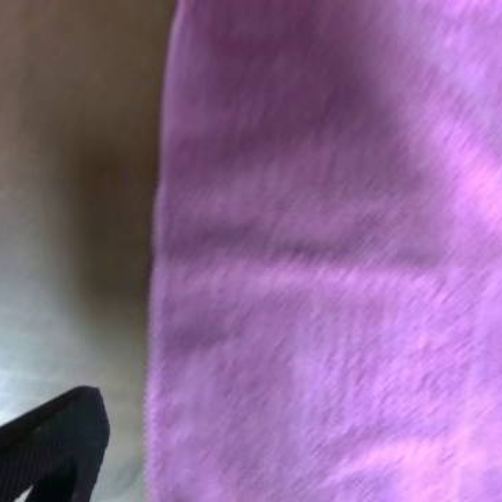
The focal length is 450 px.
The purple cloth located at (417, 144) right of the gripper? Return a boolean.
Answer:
true
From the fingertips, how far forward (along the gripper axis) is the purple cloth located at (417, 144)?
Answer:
139 mm
